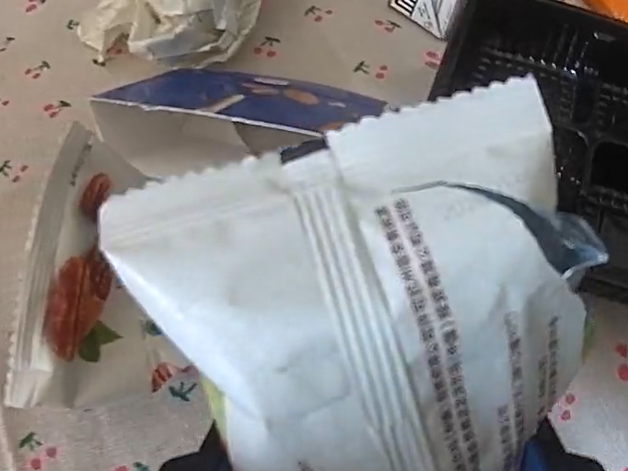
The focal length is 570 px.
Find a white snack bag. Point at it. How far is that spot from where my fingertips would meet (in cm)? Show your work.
Where the fingertips would meet: at (378, 415), depth ≈ 13.1 cm
White snack bag: at (386, 334), depth ≈ 8.3 cm
Ahead = object depth − fingertip depth = 8.3 − 13.1 = -4.8 cm
Right of the fingertips ≈ 0.1 cm
Down from the fingertips ≈ -2.5 cm
Straight-line distance = √(ahead² + right² + down²) = √((-4.8)² + 0.1² + (-2.5)²) = 5.4 cm
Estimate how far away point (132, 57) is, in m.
0.22
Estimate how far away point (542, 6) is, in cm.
20.0
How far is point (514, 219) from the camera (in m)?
0.09
